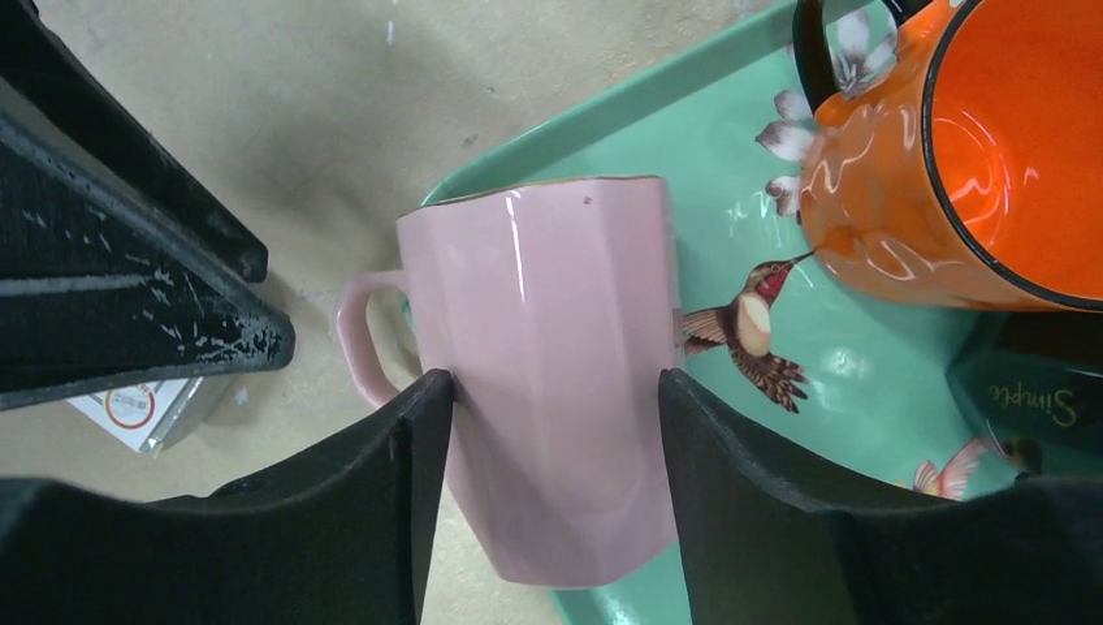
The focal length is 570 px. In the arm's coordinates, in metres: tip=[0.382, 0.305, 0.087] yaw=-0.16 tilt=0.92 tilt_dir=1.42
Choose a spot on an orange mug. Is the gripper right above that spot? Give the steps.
Orange mug: pixel (951, 129)
Spot straight below the gripper: (555, 379)
Offset right in the image ≈ 0.142 m
Offset up in the image ≈ 0.086 m
Image right, in the arm's axes = (cos(yaw), sin(yaw)) = (cos(-0.16), sin(-0.16)) = (0.987, -0.159)
Image up, in the arm's axes = (-sin(yaw), cos(yaw)) = (0.159, 0.987)
Move = offset right * image right + offset up * image up = 0.142 * (0.987, -0.159) + 0.086 * (0.159, 0.987) = (0.154, 0.062) m
New position = tip + move = (0.382, 0.305) + (0.154, 0.062) = (0.536, 0.367) m
Length of the move = sqrt(0.154^2 + 0.062^2) = 0.166 m
Lined up (within 0.02 m)? 0.166 >= 0.02, so no
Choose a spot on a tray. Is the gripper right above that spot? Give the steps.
Tray: pixel (683, 124)
Spot straight below the gripper: (555, 379)
Offset right in the image ≈ 0.048 m
Offset up in the image ≈ 0.093 m
Image right, in the arm's axes = (cos(yaw), sin(yaw)) = (cos(-0.16), sin(-0.16)) = (0.987, -0.159)
Image up, in the arm's axes = (-sin(yaw), cos(yaw)) = (0.159, 0.987)
Move = offset right * image right + offset up * image up = 0.048 * (0.987, -0.159) + 0.093 * (0.159, 0.987) = (0.062, 0.084) m
New position = tip + move = (0.382, 0.305) + (0.062, 0.084) = (0.444, 0.389) m
Length of the move = sqrt(0.062^2 + 0.084^2) = 0.104 m
Lined up (within 0.02 m)? 0.104 >= 0.02, so no
